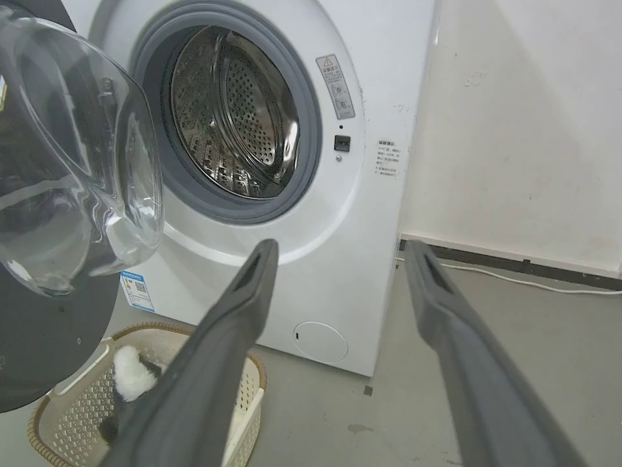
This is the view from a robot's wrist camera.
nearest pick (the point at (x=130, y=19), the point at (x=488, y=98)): the point at (x=130, y=19)
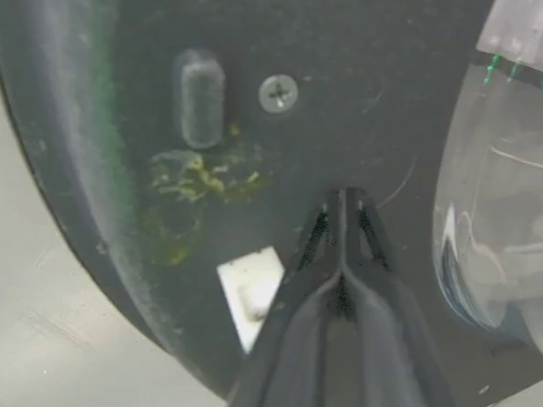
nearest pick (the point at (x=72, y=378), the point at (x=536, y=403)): the point at (x=536, y=403)
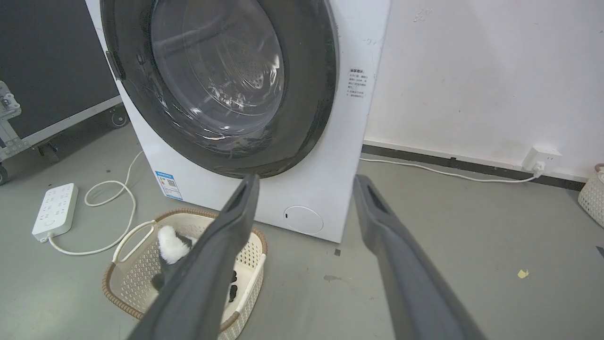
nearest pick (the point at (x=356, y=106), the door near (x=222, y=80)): the point at (x=356, y=106)
